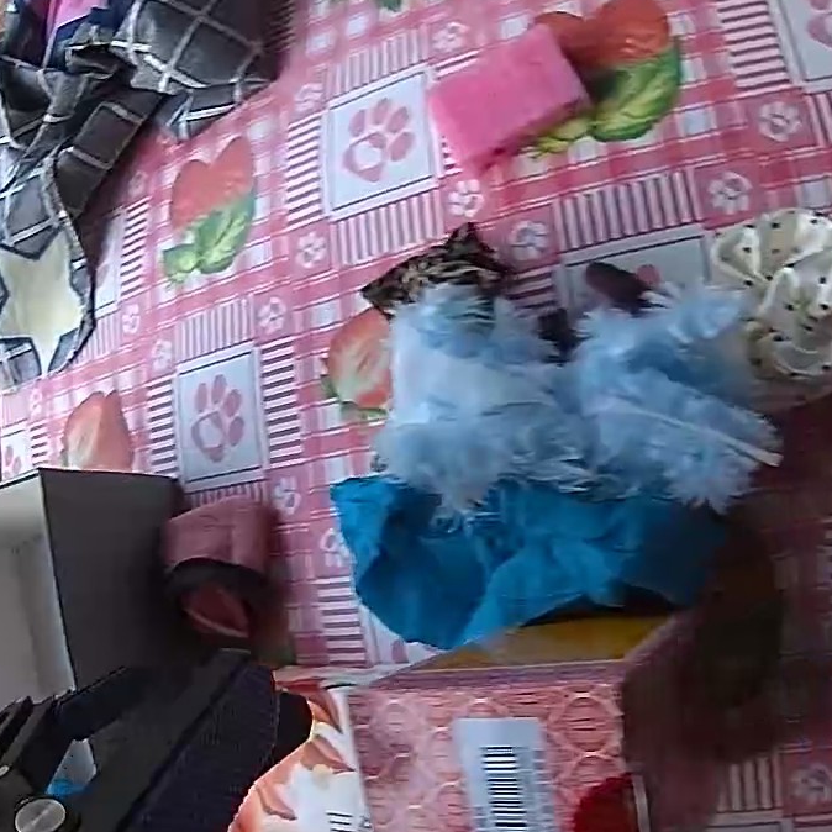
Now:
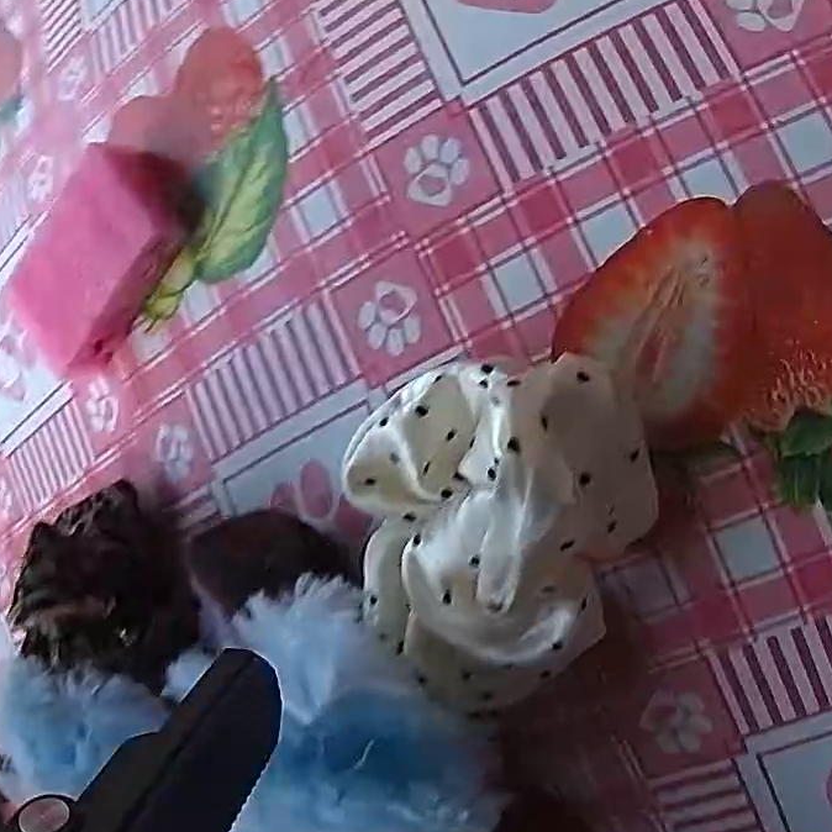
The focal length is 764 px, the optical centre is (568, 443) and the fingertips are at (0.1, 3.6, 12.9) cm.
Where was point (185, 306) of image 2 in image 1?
[574, 149]
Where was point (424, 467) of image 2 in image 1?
[763, 258]
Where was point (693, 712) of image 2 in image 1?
out of view
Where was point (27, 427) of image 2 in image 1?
[371, 202]
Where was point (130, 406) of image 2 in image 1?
[497, 203]
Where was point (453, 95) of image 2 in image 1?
[798, 85]
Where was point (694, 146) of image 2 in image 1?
out of view
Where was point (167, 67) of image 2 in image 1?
[591, 1]
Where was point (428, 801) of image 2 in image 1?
[750, 415]
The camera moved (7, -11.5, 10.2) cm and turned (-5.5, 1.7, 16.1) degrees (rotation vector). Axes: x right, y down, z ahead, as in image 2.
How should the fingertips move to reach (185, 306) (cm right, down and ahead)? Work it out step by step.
In image 1: (574, 149)
Lens distortion: too large to triangulate
Estimated depth ≈ 21.3 cm
Right of the camera ≈ -11.9 cm
Down from the camera ≈ -4.2 cm
From the fingertips = (right, down, depth) - fingertips = (-11.9, -4.2, 21.3) - (0.1, 3.6, 12.9) = (-12.0, -7.8, 8.4) cm
Between the fingers? no
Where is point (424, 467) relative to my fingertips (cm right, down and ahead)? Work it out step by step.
In image 1: (763, 258)
Lens distortion: small
With the camera's turn undone = (763, 258) rotated by (5.5, -1.7, -16.1) degrees = (674, 135)
Shift in y = 135 - 467 = -332 px
Pixels from centre = 135 - 443 = -308 px
Depth = (focal length × move down - pixels from centre × move ahead) / shift = (764 × (-11.5) - (-308) × 10.2) / (-332) = (-8786 - (-3141.6)) / (-332) = -5644.4 / (-332) = 17.0 cm
Right of the camera = (x - centre x) × depth / focal length = (424 - 568) × 17.0 / 764 = -3.2 cm
Down from the camera = (y - centre y) × depth / focal length = (467 - 443) × 17.0 / 764 = 0.5 cm
From the fingertips = (right, down, depth) - fingertips = (-3.2, 0.5, 17.0) - (0.1, 3.6, 12.9) = (-3.3, -3.1, 4.1) cm
Between the fingers? no
